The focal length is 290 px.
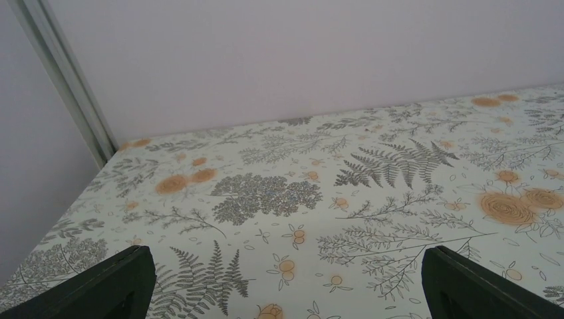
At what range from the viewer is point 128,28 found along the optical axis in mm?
410

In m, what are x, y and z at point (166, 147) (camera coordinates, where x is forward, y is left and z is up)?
(0.454, 0.184, 0.017)

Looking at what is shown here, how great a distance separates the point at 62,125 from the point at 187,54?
207mm

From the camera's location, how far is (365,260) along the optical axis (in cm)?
23.8

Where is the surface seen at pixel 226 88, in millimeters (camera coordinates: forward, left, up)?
(466, 92, 113)

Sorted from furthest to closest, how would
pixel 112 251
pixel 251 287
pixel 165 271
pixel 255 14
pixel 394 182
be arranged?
pixel 255 14 → pixel 394 182 → pixel 112 251 → pixel 165 271 → pixel 251 287

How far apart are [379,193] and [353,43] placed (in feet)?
0.83

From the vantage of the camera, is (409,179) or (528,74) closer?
(409,179)

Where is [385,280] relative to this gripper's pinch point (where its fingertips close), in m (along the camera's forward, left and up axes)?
(0.127, -0.077, -0.060)

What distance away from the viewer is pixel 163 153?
43.8 centimetres

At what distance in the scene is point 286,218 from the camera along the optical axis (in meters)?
0.29

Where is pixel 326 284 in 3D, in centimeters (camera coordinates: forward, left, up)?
(22.5, -3.4, -9.8)

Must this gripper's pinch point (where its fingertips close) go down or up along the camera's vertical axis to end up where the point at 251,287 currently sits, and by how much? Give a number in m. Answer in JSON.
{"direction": "down", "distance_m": 0.069}

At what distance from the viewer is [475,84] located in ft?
1.60

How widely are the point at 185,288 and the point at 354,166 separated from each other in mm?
228

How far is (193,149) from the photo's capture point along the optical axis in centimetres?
43.8

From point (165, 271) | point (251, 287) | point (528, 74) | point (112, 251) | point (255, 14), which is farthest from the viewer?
point (528, 74)

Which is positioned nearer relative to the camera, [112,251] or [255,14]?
[112,251]

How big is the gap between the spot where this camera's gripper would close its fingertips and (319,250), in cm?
16.8

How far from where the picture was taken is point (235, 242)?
27.1 cm

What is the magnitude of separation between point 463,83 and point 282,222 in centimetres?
41.3

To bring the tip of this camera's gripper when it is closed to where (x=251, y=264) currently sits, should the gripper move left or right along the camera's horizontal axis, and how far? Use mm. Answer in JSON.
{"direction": "left", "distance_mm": 29}

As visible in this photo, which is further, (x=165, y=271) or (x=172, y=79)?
(x=172, y=79)

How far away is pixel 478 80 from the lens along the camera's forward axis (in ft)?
1.59

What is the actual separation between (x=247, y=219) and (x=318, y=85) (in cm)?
27.1

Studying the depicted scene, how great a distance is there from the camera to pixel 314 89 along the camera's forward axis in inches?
18.74

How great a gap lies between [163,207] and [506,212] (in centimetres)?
35.0
